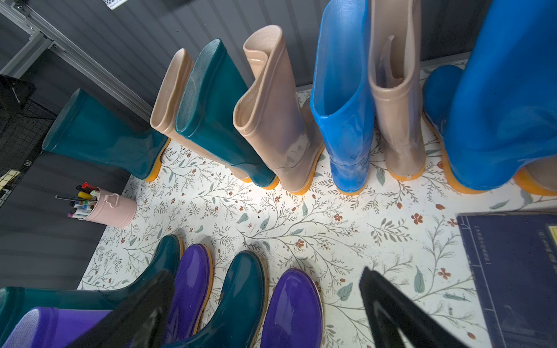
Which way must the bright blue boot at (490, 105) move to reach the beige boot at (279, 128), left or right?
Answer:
left
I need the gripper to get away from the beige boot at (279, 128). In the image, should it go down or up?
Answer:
down
